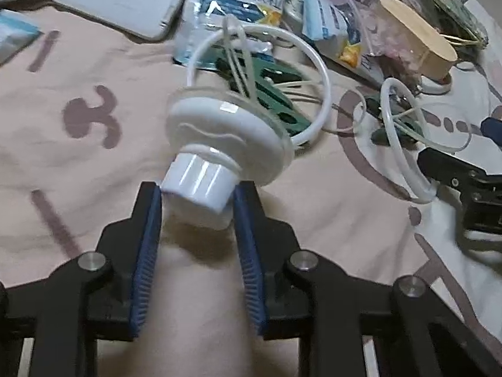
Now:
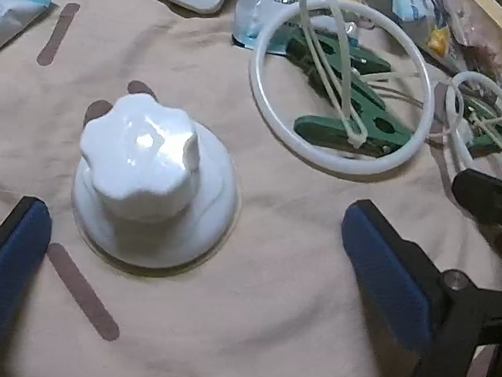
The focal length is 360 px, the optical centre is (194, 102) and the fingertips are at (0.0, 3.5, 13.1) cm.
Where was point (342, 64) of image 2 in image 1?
[248, 73]
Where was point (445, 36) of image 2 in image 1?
[358, 50]
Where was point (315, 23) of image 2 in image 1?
[236, 44]
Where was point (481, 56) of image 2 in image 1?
[398, 65]
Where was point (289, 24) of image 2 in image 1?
[216, 47]
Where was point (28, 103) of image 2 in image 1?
[22, 100]
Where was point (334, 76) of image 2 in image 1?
[246, 83]
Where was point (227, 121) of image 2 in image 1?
[164, 115]
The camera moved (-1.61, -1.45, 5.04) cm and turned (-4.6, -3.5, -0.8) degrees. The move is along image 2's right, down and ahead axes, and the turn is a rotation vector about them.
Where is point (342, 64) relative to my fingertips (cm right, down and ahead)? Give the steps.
In image 1: (248, 73)
Lens distortion: too large to triangulate
Depth: about 12.6 cm
Right of the camera: about 5.6 cm
Down from the camera: about -1.4 cm
Offset = (right, down, depth) - fingertips = (5.6, -1.4, 12.6) - (0.0, 3.5, 13.1) = (5.6, -4.9, -0.5) cm
Between the fingers? no
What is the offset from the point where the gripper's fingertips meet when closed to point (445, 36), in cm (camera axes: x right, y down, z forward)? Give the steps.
In image 1: (358, 50)
Lens distortion: too large to triangulate
Depth: about 16.3 cm
Right of the camera: about 14.0 cm
Down from the camera: about -3.7 cm
Offset = (right, down, depth) - fingertips = (14.0, -3.7, 16.3) - (0.0, 3.5, 13.1) = (14.0, -7.2, 3.2) cm
Between the fingers? no
